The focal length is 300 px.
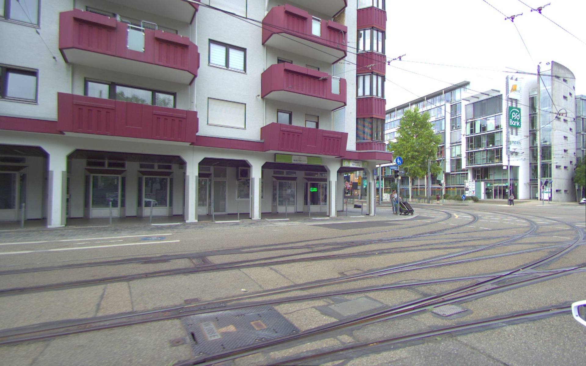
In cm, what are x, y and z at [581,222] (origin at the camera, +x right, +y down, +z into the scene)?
(1319, 163, 1384)

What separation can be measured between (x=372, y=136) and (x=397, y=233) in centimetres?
1015

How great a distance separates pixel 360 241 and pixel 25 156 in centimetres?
1574

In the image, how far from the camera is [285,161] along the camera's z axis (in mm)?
17508

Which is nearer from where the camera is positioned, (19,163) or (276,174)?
(19,163)

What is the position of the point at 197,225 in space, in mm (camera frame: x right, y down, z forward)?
(-3979, 1568, 12170)

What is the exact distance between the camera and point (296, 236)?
9.27 m

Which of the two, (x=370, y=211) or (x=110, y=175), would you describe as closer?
(x=110, y=175)

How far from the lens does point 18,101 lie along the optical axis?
10941 mm

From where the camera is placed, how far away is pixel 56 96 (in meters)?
10.4

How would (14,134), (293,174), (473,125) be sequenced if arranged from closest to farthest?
(14,134), (293,174), (473,125)

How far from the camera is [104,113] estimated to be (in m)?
11.2

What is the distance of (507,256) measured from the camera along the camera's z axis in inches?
258

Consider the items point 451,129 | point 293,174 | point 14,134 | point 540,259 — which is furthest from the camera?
point 451,129

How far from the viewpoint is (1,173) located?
44.2ft

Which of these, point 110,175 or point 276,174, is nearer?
point 110,175

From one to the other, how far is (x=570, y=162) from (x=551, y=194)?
40.0ft

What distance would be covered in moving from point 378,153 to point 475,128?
5672 cm

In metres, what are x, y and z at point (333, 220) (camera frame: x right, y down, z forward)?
(1.80, 1.60, 14.26)

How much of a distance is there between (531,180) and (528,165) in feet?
10.9

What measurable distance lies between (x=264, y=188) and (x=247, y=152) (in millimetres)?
5147

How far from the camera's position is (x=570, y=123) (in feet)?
204

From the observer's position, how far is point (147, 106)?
11758mm
